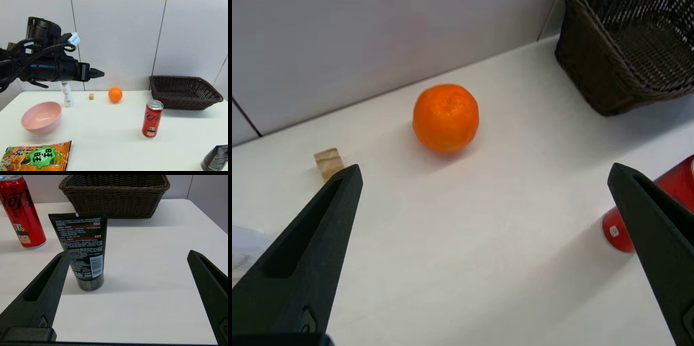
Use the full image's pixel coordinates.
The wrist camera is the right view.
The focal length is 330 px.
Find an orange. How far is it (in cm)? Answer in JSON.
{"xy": [446, 117], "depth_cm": 34.4}
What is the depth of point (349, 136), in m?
0.393
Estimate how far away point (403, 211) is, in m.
0.365
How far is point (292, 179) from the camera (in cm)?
36.2
